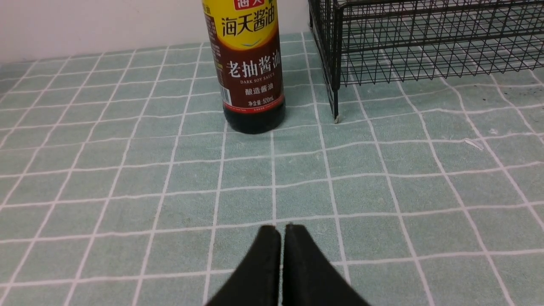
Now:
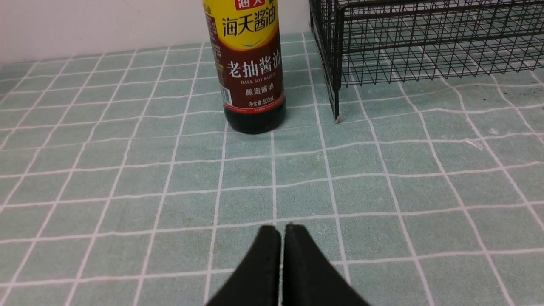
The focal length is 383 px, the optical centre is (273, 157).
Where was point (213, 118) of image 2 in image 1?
[212, 118]
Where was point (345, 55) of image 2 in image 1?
[344, 55]
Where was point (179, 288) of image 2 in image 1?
[178, 289]
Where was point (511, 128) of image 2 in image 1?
[512, 128]
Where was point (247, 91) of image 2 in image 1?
[246, 90]
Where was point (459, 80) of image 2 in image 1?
[459, 80]
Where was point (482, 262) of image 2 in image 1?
[482, 263]
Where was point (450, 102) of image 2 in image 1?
[449, 102]
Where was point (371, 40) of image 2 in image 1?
[370, 39]
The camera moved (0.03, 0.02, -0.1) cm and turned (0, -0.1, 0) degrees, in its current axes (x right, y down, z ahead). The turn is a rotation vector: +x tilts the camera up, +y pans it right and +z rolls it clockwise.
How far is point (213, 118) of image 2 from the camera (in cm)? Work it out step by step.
Same point in image 1: (212, 118)
Lens distortion: small
Corrected for the turn = (212, 118) rotated by (0, 0.1, 0) degrees = (213, 118)
Disparity in x = 213 - 213 = 0 px, too small to triangulate
Estimated depth ≈ 39.9 cm
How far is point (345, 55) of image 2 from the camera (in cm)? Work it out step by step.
Same point in image 1: (344, 55)
Lens distortion: small
Corrected for the turn = (344, 55) rotated by (0, 0.1, 0) degrees = (345, 55)
Disparity in x = 345 - 345 = 0 px, too small to triangulate
Estimated depth ≈ 46.8 cm
